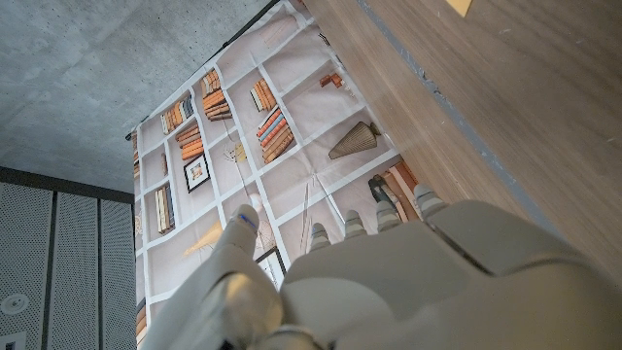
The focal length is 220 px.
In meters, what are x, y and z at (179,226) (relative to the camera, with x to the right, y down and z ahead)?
(-0.399, 0.131, 0.680)

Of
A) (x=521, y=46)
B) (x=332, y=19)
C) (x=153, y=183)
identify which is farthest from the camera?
(x=153, y=183)

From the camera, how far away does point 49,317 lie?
991 millimetres

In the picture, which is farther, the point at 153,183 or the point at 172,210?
the point at 153,183

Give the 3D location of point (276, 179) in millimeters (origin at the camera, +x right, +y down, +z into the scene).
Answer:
(-82, -3, 597)

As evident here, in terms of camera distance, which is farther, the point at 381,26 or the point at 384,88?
the point at 384,88

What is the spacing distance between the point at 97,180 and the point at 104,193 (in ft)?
0.35

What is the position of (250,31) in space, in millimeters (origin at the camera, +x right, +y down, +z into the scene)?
(-217, -531, 839)

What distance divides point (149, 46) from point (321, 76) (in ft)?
2.49

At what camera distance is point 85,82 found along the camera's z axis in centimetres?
89.4

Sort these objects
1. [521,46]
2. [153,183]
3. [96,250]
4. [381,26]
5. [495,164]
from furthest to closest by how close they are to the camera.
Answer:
[96,250] > [153,183] > [381,26] > [495,164] > [521,46]

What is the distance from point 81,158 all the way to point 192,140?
2.959ft

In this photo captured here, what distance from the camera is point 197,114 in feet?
2.70

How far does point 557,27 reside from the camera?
0.12 metres

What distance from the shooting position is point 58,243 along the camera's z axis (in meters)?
1.13

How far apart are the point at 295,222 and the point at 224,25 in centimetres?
87.8

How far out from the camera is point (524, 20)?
0.13 metres

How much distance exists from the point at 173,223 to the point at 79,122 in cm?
81.2

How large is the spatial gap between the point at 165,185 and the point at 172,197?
6.8 cm

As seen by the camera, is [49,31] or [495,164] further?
[49,31]

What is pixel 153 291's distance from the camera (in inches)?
25.23

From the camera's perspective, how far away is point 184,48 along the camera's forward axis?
941mm

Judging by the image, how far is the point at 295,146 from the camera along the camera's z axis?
607 millimetres
